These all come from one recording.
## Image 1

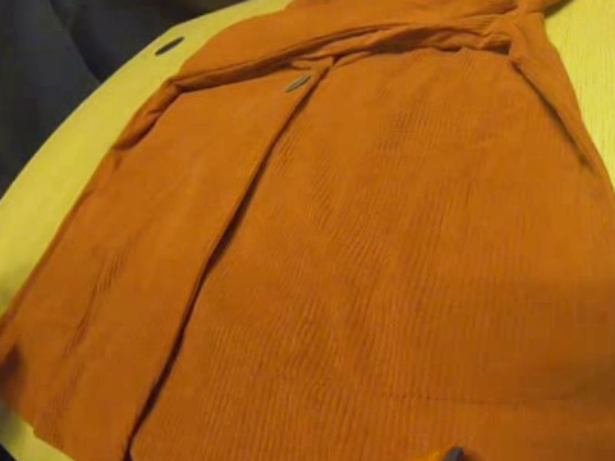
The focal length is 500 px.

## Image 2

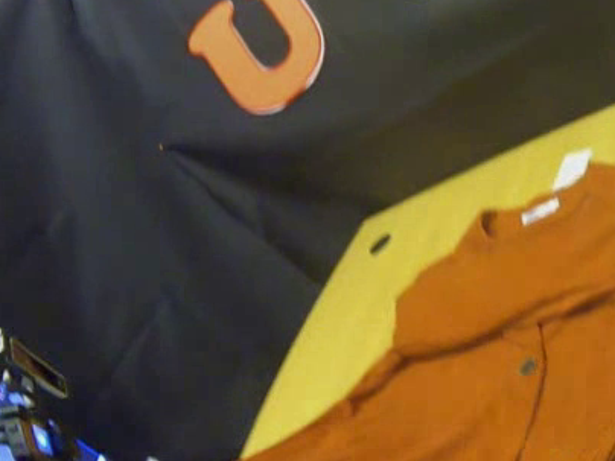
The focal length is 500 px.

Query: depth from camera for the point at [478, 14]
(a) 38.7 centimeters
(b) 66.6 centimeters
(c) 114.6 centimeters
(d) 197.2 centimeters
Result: b
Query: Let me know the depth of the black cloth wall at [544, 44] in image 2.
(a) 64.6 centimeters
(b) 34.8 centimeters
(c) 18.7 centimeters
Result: a
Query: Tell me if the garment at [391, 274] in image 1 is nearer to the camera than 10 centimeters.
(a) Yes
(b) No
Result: b
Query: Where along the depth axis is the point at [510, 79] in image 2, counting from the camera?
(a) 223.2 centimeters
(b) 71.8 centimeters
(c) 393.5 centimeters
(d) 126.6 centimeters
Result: b
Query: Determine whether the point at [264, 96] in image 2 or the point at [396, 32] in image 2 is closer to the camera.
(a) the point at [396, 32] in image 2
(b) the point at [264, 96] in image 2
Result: a
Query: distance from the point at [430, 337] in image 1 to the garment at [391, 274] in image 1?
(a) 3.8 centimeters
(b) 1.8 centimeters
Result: a
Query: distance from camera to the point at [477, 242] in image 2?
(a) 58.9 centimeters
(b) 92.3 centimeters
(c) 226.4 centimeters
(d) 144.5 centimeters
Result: a
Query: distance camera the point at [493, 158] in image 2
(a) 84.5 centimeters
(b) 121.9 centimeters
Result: a
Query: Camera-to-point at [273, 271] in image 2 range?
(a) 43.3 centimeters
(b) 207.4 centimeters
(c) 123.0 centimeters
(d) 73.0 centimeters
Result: c
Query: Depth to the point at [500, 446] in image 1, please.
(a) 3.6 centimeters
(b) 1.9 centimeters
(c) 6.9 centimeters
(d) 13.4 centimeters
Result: d
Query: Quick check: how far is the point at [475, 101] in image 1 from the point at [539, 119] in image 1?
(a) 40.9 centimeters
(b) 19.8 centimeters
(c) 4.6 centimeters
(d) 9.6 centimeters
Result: c
